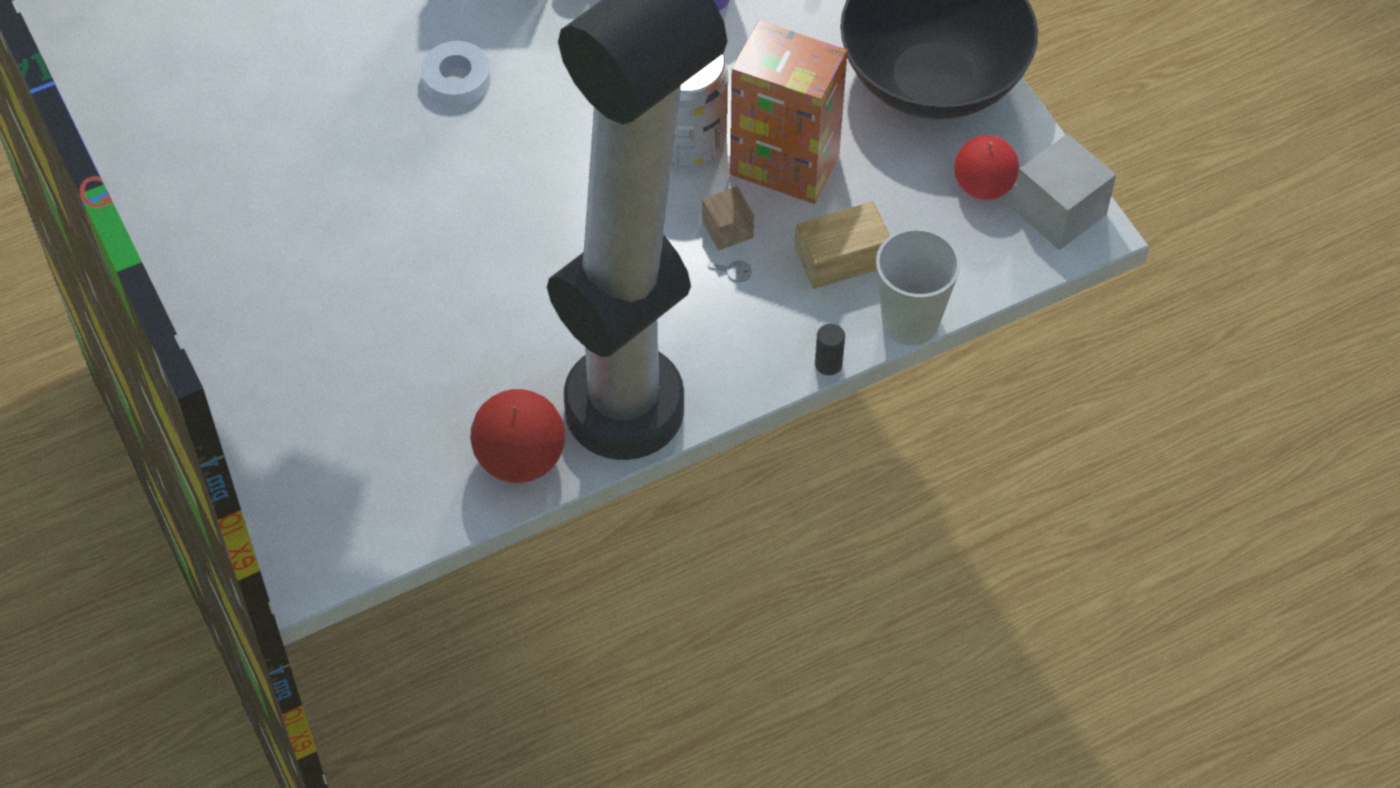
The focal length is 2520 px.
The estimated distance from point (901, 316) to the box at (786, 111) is 0.7 feet.
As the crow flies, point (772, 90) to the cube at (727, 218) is 0.4 feet.
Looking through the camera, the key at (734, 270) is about 7.8 feet away.
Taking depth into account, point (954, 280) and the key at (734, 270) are 0.7 feet apart.
